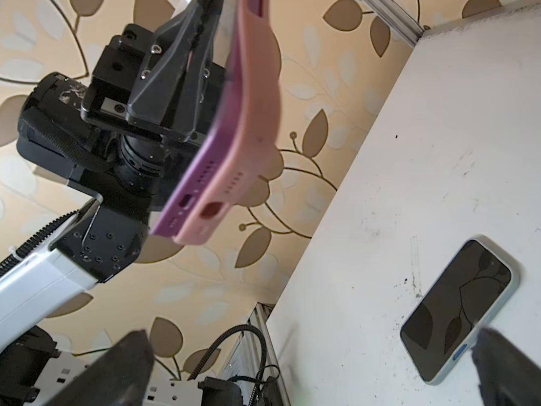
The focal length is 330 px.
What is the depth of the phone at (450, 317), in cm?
34.8
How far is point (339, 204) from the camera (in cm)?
70.0
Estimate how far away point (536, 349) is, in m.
0.290
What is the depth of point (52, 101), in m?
0.275
